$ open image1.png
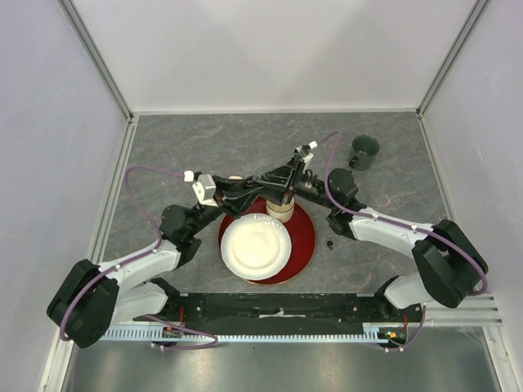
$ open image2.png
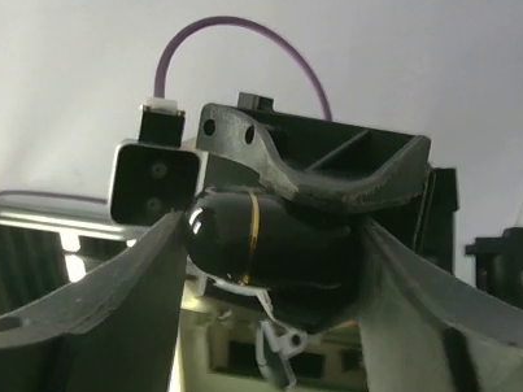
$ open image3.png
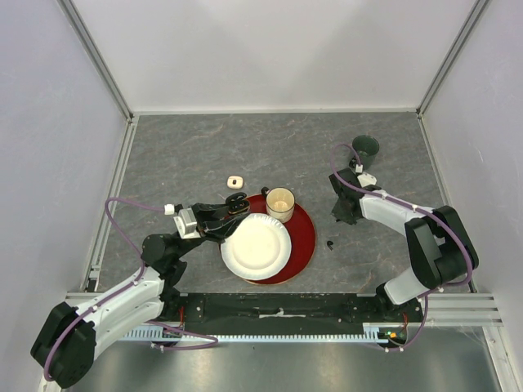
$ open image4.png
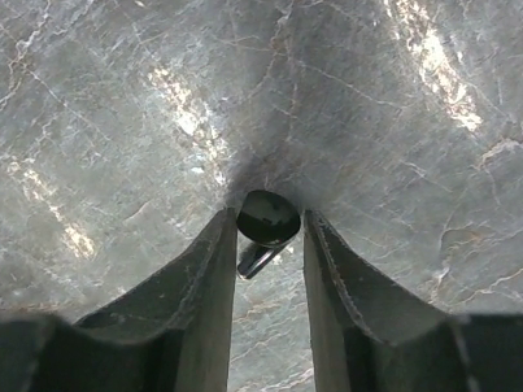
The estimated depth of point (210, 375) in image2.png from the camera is 437 cm.
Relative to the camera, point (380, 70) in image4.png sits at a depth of 13 cm.
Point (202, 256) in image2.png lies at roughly 12 cm from the camera.
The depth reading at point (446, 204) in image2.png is 33 cm.
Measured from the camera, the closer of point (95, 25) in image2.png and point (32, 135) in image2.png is point (95, 25) in image2.png.
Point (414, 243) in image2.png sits 19 cm from the camera.
